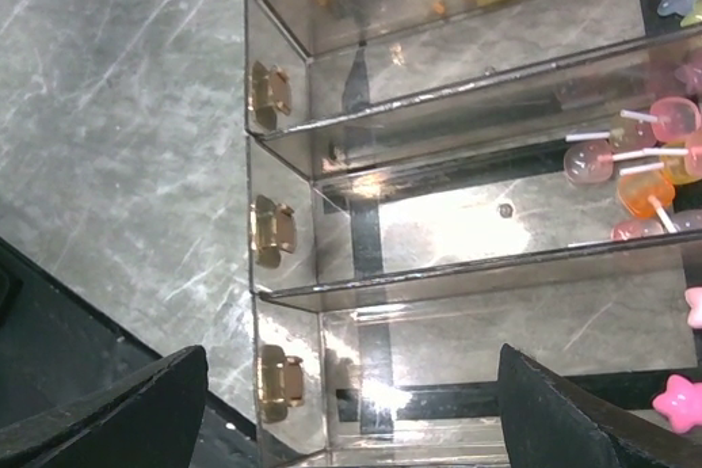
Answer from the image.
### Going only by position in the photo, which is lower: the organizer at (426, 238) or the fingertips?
the fingertips

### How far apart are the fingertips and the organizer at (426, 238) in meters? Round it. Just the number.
0.15

